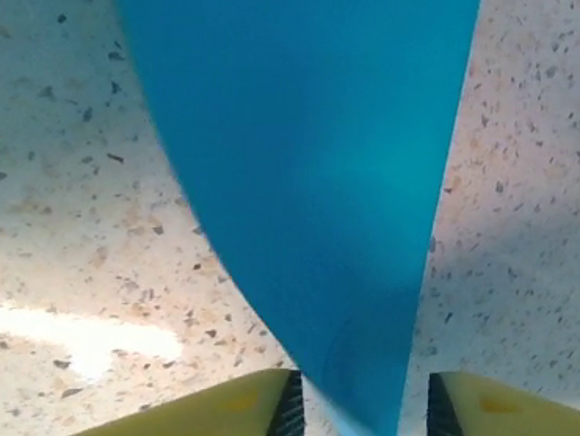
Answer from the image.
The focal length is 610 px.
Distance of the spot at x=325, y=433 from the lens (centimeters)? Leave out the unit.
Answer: 17.8
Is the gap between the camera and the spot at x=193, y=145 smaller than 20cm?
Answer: yes
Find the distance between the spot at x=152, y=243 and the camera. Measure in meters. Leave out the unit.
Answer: 0.126
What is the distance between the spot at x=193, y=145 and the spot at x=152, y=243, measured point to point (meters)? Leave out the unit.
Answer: 0.022
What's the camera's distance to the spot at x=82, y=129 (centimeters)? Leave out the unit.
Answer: 11.1
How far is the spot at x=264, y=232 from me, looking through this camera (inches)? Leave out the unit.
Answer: 5.3
